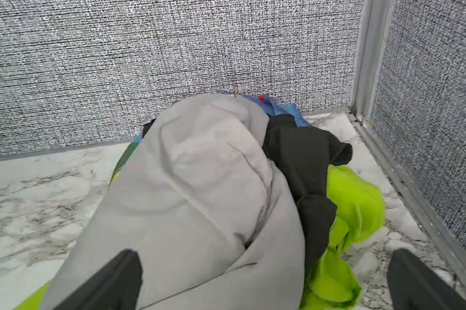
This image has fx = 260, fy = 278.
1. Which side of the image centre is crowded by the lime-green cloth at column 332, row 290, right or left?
right
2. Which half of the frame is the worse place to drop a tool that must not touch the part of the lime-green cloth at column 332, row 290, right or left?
right
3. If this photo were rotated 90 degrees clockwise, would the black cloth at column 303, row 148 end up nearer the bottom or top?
bottom
